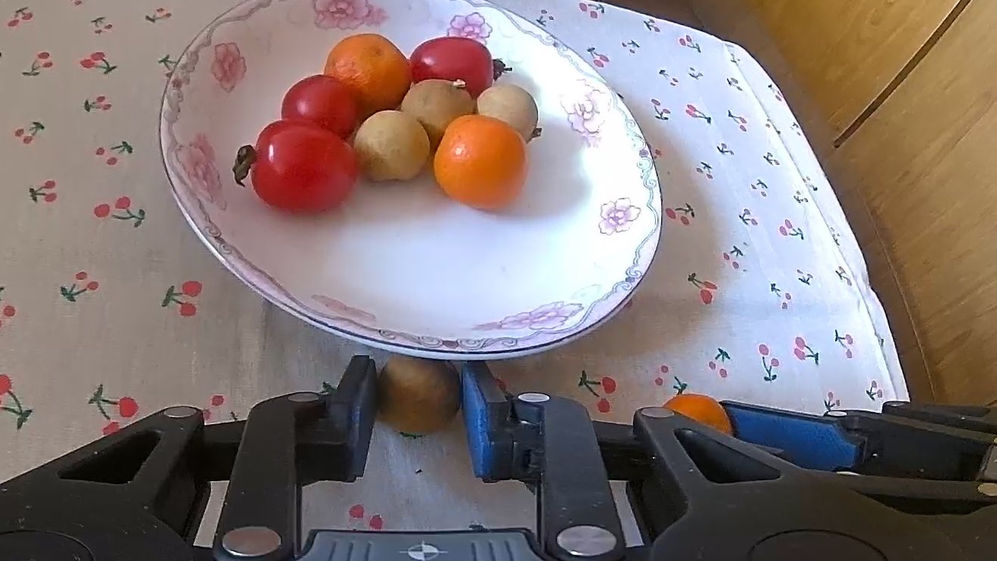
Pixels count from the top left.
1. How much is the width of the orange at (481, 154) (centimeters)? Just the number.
3.3
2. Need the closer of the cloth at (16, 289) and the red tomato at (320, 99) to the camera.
cloth
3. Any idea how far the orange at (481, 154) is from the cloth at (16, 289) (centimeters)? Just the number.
16.4
